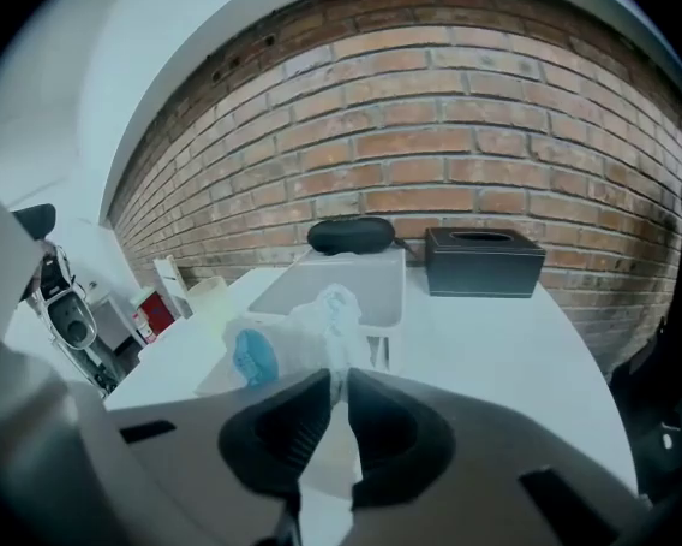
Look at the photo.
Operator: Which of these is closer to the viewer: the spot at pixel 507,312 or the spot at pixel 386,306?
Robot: Comparing how far the spot at pixel 507,312 and the spot at pixel 386,306 are from the camera, the nearer is the spot at pixel 386,306.
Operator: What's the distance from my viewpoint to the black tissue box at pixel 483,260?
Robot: Looking through the camera, the black tissue box at pixel 483,260 is about 24.5 centimeters away.
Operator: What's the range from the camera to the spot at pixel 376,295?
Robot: Looking through the camera, the spot at pixel 376,295 is about 20.9 centimeters away.
